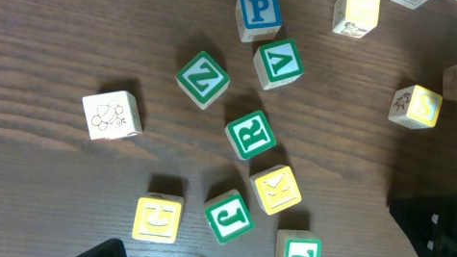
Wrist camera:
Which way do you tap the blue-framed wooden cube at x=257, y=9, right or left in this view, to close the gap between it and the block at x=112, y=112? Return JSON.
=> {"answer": "left"}
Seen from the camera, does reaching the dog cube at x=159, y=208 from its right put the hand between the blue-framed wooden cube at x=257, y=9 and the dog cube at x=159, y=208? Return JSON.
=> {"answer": "yes"}
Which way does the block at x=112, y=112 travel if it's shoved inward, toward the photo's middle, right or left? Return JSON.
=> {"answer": "right"}
